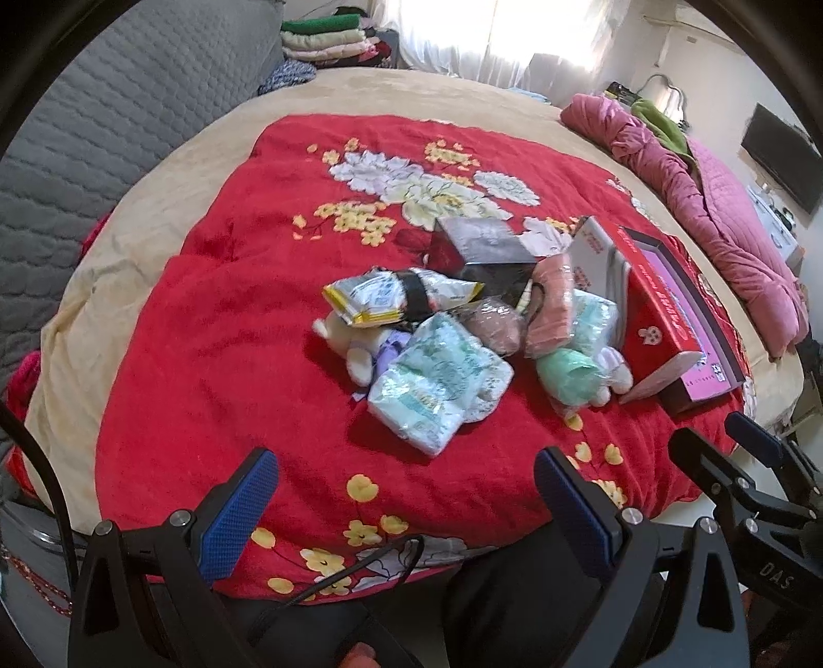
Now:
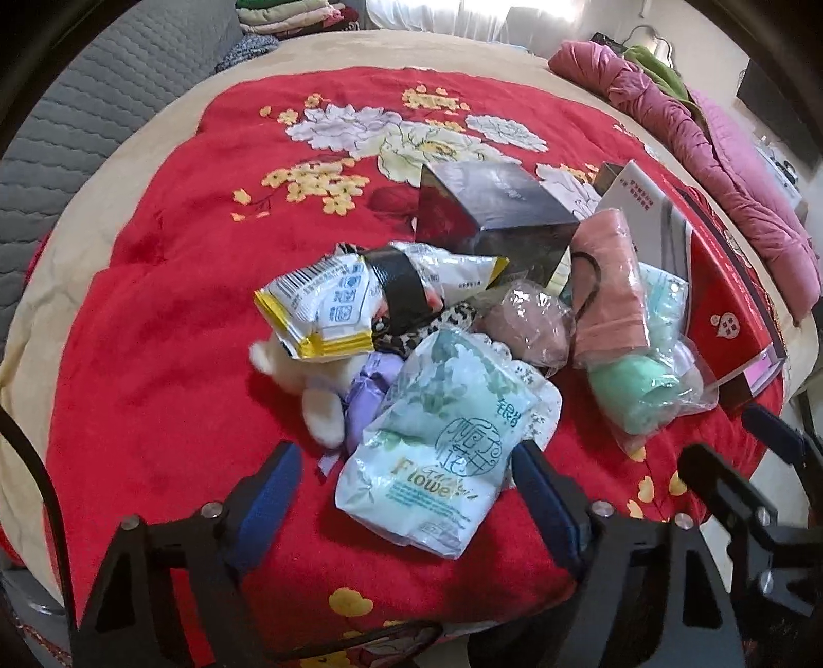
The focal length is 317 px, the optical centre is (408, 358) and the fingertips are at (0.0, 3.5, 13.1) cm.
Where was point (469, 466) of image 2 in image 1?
[447, 393]
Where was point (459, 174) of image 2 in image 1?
[458, 227]
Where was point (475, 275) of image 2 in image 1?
[461, 292]
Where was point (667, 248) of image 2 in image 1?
[610, 282]
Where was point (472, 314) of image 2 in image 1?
[457, 315]
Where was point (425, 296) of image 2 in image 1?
[428, 301]
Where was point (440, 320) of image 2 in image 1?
[436, 314]
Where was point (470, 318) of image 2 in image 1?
[456, 318]
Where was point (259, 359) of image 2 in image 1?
[320, 327]
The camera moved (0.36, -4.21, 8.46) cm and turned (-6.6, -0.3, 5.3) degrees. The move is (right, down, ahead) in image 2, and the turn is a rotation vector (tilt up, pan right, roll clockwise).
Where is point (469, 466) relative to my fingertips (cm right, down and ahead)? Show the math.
Same point in image 1: (447, 393)
Lens distortion: small
With the camera's turn undone = (447, 393) rotated by (6.6, 0.3, -5.3) degrees = (450, 353)
Shift in y = 353 - 466 = -113 px
Pixels from centre = 353 - 358 = -5 px
Depth = (focal length * move down - pixels from centre * move ahead) / shift = (317 * (-4.21) - (-5) * 8.46) / (-113) = (-1334.57 - (-42.3)) / (-113) = -1292.27 / (-113) = 11.4 cm
Right of the camera: about 2.3 cm
Down from the camera: about 4.1 cm
Offset = (right, down, depth) - fingertips = (2.3, 4.1, 11.4) - (0.0, 3.5, 13.1) = (2.3, 0.6, -1.7) cm
Between the fingers? maybe
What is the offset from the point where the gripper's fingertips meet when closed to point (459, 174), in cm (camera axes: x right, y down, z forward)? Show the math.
Same point in image 1: (458, 227)
Lens distortion: too large to triangulate
Depth: about 16.5 cm
Right of the camera: about 3.0 cm
Down from the camera: about -11.0 cm
Offset = (right, down, depth) - fingertips = (3.0, -11.0, 16.5) - (0.0, 3.5, 13.1) = (3.0, -14.5, 3.4) cm
Between the fingers? no
